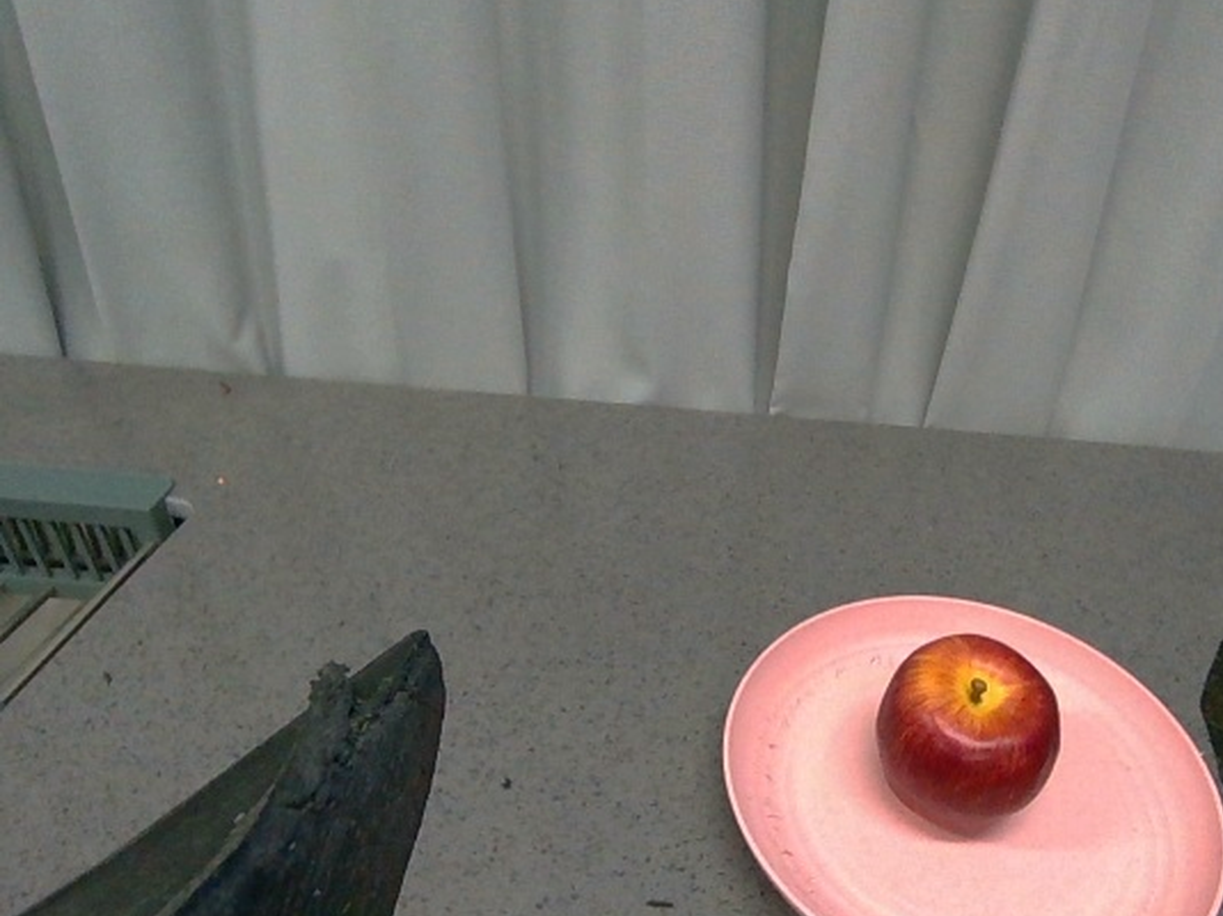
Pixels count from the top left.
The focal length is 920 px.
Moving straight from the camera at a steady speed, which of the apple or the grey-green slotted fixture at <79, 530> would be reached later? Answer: the grey-green slotted fixture
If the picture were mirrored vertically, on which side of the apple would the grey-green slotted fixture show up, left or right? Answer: left
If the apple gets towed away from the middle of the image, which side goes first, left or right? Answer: right
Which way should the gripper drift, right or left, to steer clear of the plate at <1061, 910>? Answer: left
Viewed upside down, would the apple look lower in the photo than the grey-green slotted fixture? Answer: no
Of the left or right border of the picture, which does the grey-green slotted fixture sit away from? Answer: right
